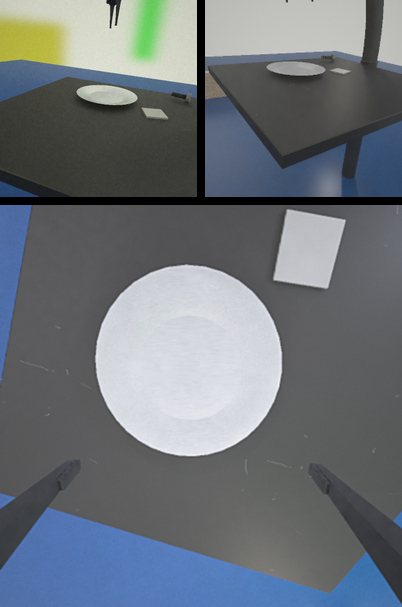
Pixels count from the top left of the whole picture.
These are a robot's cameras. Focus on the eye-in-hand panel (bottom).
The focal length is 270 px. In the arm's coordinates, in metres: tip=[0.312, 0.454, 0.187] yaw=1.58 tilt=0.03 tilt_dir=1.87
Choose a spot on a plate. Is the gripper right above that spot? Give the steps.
Plate: pixel (188, 359)
Where the gripper would land: (192, 375)
Gap right in the image ≈ -0.005 m
Gap up in the image ≈ 0.019 m
Image right, in the arm's axes = (cos(yaw), sin(yaw)) = (cos(1.58), sin(1.58)) = (-0.009, 1.000)
Image up, in the arm's axes = (-sin(yaw), cos(yaw)) = (-1.000, -0.009)
Move = gap right × image right + gap up × image up = -0.005 × (-0.009, 1.000) + 0.019 × (-1.000, -0.009) = (-0.019, -0.005) m
Target = tip + move = (0.312, 0.454) + (-0.019, -0.005) = (0.293, 0.449) m
Length of the move = √((-0.019)² + (-0.005)²) = 0.01965 m
Lined up (within 0.02 m)? 0.01965 < 0.02, so yes
